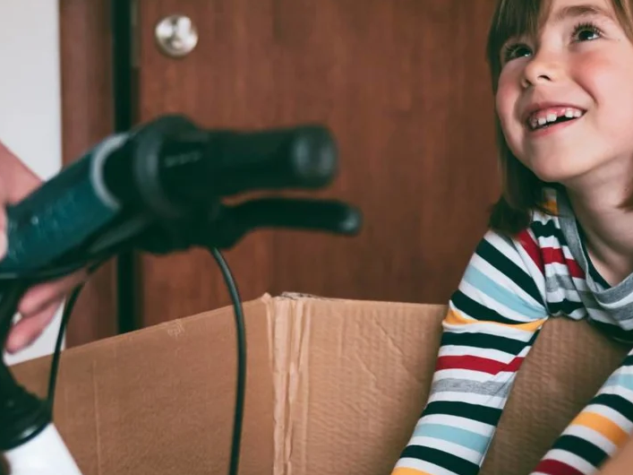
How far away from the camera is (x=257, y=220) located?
37cm

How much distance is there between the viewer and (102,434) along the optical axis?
2.07ft

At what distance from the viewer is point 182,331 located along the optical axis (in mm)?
686

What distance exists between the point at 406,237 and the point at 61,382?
4.06 ft

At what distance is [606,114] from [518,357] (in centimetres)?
21

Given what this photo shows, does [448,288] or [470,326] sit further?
[448,288]

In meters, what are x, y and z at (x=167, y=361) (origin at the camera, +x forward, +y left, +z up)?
(0.68, 0.09, -0.08)

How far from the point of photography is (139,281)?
1.59 meters

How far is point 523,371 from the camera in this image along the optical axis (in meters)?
0.84

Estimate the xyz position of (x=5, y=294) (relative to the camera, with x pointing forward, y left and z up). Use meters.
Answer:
(0.45, 0.13, -0.02)

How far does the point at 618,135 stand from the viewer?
0.91m

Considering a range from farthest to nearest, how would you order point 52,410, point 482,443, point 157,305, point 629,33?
point 157,305 → point 629,33 → point 482,443 → point 52,410

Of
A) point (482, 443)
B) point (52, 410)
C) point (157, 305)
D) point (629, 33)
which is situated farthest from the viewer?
point (157, 305)

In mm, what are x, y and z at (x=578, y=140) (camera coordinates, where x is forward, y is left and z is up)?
(899, -204, 75)

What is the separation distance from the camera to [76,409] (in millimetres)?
605

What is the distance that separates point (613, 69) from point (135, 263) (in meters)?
0.86

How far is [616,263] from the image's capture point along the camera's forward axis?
94cm

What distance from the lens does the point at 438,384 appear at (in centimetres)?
83

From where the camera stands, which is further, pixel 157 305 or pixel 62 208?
pixel 157 305

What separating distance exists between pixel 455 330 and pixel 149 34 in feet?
2.79

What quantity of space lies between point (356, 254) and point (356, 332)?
890 millimetres

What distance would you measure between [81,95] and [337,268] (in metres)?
0.47

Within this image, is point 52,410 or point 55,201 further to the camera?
point 52,410
